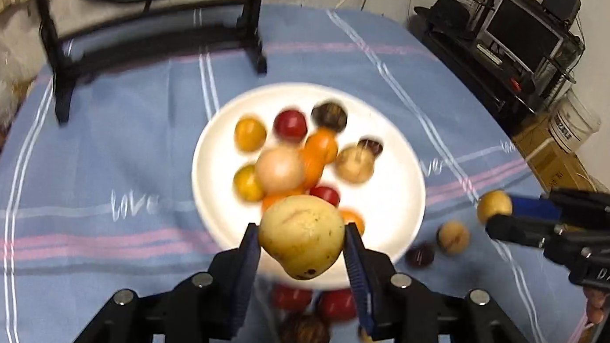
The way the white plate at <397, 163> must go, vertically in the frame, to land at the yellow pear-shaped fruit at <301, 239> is down.
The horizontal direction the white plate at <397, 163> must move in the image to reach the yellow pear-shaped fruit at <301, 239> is left.
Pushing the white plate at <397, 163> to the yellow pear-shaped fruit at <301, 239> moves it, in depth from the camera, closer
